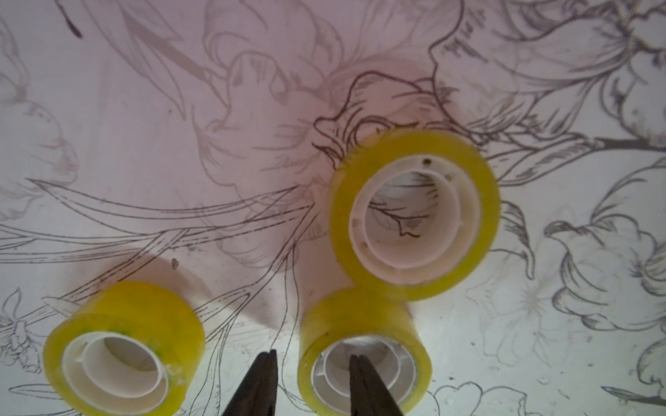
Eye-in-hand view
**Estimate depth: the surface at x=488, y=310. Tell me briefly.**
The depth at the surface at x=488, y=310 is 10.6 centimeters.

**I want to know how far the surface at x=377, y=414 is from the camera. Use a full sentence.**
The estimated depth of the surface at x=377, y=414 from the camera is 6.6 centimeters.

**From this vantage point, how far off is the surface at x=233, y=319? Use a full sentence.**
Looking through the camera, the surface at x=233, y=319 is about 10.0 centimeters away.

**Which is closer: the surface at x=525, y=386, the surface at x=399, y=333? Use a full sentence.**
Between the surface at x=525, y=386 and the surface at x=399, y=333, the lens is nearest to the surface at x=399, y=333.

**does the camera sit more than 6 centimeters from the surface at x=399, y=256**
Yes

